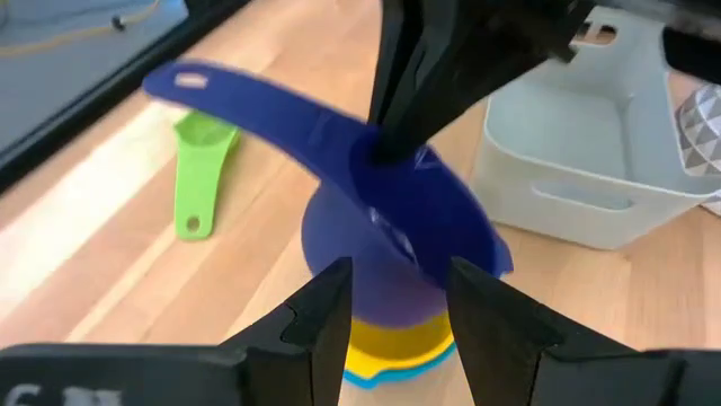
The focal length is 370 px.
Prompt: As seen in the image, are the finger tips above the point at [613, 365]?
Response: Yes.

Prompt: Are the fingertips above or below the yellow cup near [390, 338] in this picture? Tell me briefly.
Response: The fingertips appear above the yellow cup near [390, 338] in the picture.

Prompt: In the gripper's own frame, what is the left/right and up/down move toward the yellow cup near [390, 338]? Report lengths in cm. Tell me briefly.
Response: The gripper should go 0.3 centimetres right and 6.8 centimetres down.

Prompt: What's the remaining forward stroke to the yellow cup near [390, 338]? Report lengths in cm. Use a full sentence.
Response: For the fingertips to be even with the yellow cup near [390, 338], the arm must advance 5.1 centimetres.

